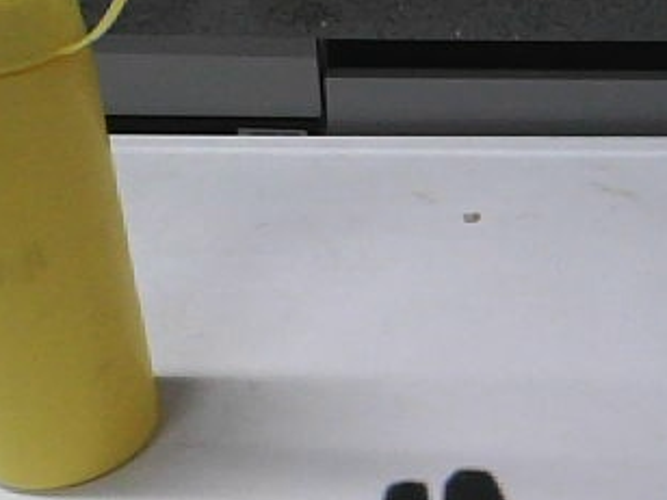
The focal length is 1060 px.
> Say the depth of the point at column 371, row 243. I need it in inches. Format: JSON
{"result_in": 19.2}
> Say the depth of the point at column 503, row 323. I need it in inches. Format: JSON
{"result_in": 16.8}
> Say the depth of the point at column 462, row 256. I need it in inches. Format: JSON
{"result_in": 18.6}
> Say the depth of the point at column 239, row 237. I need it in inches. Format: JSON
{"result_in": 19.7}
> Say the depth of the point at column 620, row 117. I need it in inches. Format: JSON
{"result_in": 22.6}
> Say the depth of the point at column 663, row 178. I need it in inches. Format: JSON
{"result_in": 20.6}
